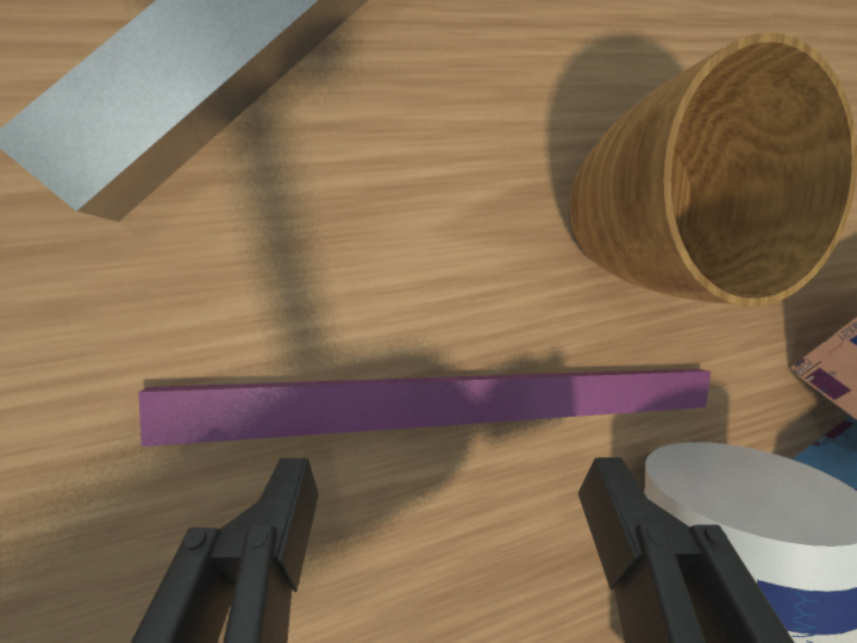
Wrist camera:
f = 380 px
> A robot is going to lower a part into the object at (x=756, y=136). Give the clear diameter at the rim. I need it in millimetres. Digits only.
68
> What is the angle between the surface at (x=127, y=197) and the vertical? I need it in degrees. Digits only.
0
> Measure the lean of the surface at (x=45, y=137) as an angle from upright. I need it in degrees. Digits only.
90
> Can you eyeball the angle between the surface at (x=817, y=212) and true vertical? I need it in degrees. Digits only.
2
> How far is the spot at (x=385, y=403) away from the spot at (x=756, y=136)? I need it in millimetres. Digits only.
158
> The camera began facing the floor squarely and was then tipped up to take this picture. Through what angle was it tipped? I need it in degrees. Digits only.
17
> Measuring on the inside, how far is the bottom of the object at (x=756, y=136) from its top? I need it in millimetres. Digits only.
46
